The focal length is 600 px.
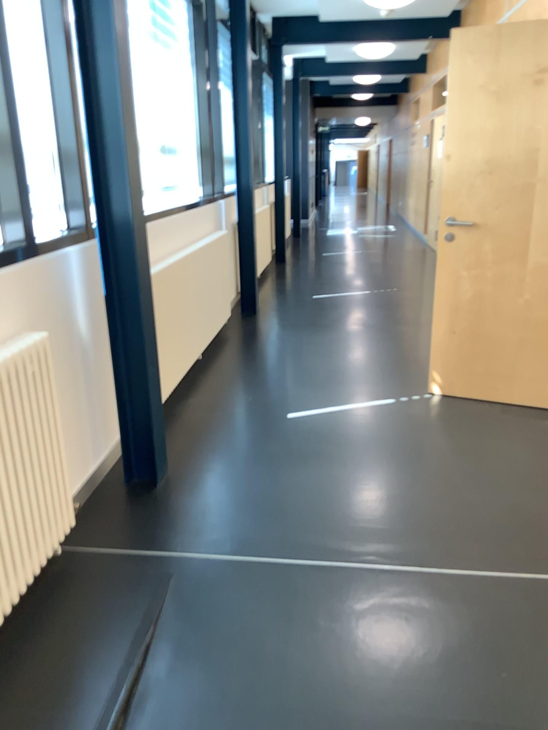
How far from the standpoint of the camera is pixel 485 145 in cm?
315

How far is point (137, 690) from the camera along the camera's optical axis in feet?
5.52

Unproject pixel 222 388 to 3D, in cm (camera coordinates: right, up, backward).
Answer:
(-33, -20, -392)

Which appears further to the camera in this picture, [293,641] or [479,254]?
[479,254]

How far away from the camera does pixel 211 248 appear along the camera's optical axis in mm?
4629

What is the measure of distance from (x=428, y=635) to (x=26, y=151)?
2128 mm

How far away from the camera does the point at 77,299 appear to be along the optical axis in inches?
96.4

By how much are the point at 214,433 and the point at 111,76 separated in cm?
183

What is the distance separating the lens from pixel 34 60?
92.7 inches

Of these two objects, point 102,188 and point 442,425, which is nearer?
point 102,188

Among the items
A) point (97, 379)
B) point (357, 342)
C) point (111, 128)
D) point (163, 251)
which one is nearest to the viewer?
point (111, 128)

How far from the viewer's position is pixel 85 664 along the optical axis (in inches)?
68.8

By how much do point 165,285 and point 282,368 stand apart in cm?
113

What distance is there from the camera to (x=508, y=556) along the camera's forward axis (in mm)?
2170

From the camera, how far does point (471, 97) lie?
313 centimetres

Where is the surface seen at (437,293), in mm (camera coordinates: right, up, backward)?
(954, 369, -3492)

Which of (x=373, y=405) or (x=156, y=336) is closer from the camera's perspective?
(x=156, y=336)

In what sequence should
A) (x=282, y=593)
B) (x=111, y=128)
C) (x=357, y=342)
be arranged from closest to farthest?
(x=282, y=593), (x=111, y=128), (x=357, y=342)

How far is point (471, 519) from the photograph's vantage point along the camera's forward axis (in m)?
2.40

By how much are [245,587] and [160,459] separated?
0.83 meters

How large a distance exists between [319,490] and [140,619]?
1008 millimetres

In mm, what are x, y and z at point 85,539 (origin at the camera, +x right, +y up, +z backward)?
(-724, -704, -2318)

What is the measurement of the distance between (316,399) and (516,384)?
1159 mm
